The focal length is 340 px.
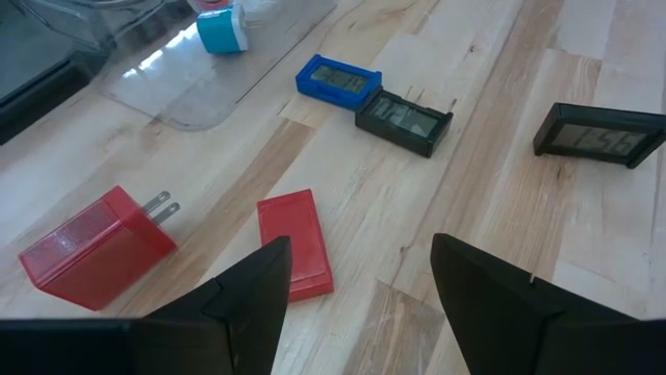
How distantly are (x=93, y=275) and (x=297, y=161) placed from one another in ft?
0.450

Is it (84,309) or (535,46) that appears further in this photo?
(535,46)

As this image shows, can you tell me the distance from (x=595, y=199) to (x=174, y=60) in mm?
364

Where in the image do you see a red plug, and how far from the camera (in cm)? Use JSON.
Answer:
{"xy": [99, 250], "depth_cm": 16.9}

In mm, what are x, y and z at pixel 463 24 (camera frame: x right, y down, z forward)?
(126, -163, 328)

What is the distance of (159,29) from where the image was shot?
14.01 inches

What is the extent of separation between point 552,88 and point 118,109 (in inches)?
14.33

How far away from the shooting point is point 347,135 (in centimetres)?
25.4

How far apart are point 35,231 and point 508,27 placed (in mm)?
423

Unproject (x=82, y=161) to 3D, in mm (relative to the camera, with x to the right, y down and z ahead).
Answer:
(-195, -23, 257)

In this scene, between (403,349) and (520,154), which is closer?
(403,349)

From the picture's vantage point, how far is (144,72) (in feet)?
1.038

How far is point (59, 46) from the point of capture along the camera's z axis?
307mm

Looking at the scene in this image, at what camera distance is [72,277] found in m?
0.166

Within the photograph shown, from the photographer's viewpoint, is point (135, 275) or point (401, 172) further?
point (401, 172)

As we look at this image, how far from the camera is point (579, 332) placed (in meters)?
0.051

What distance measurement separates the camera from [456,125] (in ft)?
0.830

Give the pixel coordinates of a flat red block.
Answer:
(297,240)

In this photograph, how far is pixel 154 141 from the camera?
264 millimetres
